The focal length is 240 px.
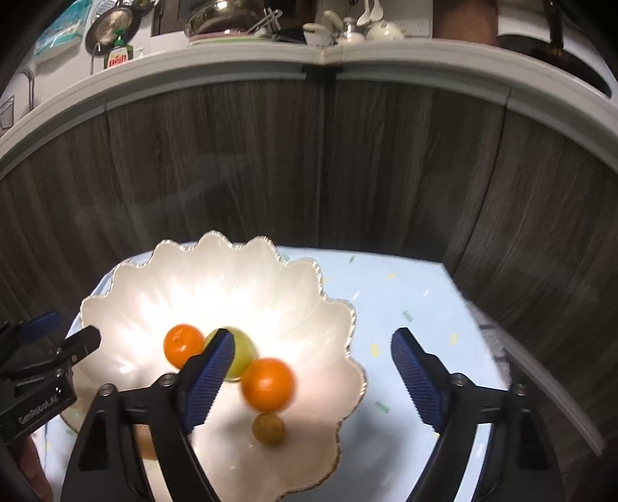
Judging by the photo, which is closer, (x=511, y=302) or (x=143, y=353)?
(x=143, y=353)

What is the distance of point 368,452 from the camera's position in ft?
0.491

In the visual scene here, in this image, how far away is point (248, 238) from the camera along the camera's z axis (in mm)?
546

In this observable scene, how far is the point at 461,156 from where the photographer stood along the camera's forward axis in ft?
0.859

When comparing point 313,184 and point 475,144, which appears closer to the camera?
point 475,144

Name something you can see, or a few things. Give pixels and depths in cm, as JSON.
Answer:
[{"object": "small mandarin", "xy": [183, 345], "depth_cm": 18.1}, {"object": "green fruit", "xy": [243, 353], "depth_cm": 17.9}, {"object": "bigger mandarin", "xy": [267, 384], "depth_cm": 15.6}, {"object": "blue cloth", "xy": [406, 301], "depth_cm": 27.9}, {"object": "small brown fruit", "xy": [269, 429], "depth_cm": 14.5}, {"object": "white scalloped bowl", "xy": [216, 266], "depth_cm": 25.5}]

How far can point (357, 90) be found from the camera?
356 mm

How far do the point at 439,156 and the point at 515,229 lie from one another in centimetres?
15.4

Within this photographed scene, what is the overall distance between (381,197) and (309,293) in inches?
11.40

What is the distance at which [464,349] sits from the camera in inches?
8.51

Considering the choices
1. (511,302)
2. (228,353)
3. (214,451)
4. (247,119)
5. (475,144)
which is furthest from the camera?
(247,119)

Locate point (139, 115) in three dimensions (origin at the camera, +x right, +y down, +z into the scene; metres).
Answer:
(-0.288, -0.251, 0.258)

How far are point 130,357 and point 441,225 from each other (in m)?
0.460

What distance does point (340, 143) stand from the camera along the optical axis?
1.498ft

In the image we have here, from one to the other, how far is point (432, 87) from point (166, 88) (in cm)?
42.1

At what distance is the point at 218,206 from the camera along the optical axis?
0.456 metres

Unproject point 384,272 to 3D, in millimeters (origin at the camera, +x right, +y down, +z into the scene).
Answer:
(99, 10, 319)

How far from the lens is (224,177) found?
427 mm
